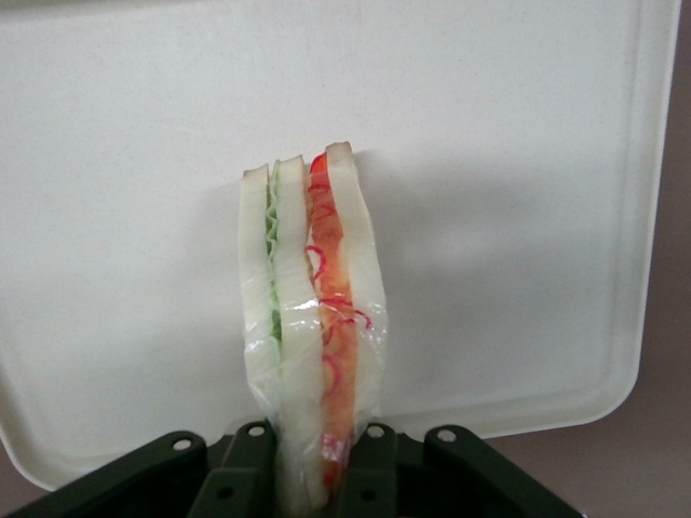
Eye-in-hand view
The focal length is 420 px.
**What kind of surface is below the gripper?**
A pale, speckled tray with rounded corners sits on a brownish surface.

**Point x=2, y=208 or point x=377, y=496: which one is nearer the camera?**
Point x=377, y=496

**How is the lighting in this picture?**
Rather dim, with soft shadows.

**Report the depth value at the tray at x=518, y=216.**
Approx. 230mm

**I'd like the distance from the camera to the sandwich at x=311, y=324.**
Approx. 140mm

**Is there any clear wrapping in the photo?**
Yes, around the sandwich.

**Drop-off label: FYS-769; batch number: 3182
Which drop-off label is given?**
FYS-769

